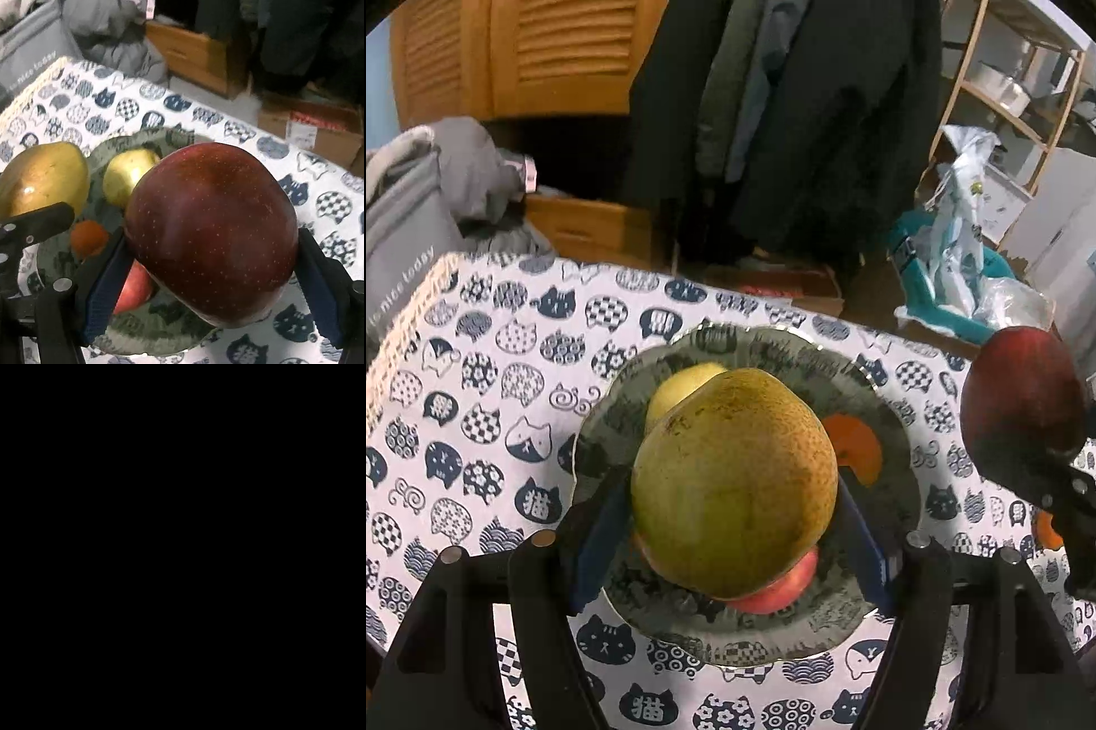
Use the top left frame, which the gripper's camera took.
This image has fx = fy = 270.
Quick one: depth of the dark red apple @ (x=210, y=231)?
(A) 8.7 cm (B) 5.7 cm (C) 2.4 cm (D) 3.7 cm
(A)

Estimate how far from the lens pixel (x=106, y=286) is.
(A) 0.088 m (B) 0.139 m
(A)

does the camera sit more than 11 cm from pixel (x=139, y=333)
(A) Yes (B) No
(A)

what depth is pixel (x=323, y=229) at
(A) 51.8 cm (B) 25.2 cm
(B)

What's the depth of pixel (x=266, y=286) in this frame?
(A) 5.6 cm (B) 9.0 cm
(B)

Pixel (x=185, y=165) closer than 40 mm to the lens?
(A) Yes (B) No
(B)

